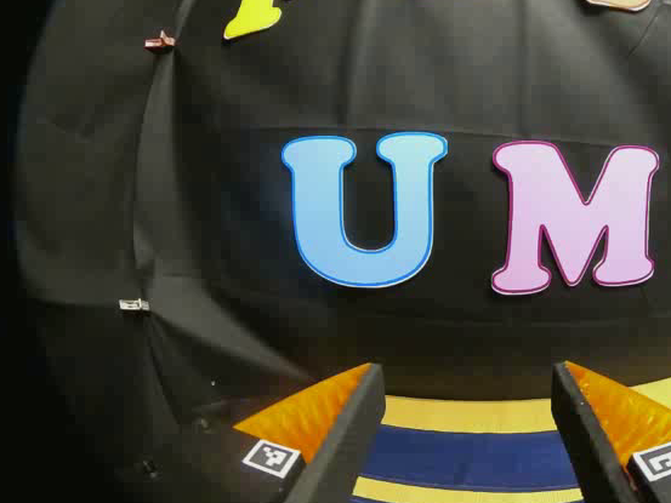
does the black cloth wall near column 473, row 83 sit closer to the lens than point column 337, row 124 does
yep
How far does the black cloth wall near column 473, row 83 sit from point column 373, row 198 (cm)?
24.2 cm
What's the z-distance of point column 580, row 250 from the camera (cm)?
48.0 cm
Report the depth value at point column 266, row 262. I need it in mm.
650 mm
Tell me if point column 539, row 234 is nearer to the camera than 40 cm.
nope
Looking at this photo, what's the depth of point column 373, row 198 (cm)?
55.8 cm
